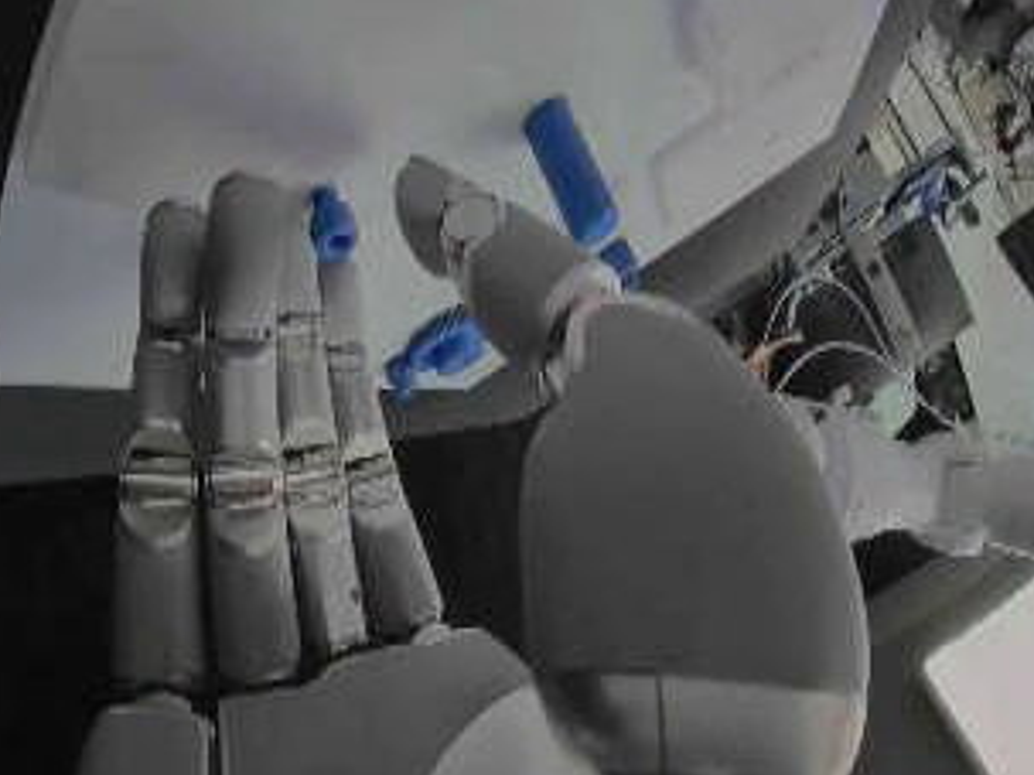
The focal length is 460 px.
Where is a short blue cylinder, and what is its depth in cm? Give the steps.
Position in the image: (581, 192)
Edge pixels: (541, 103), (602, 240)
Size in pixels = sqrt((602 - 541)^2 + (240 - 103)^2) = 150 px
Real size ≈ 4.1 cm
Depth = focal length * real size / size in pixels = 460 * 4.1 / 150 = 12.6 cm
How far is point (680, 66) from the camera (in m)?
0.157
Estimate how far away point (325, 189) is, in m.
0.130
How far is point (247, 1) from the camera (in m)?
0.080
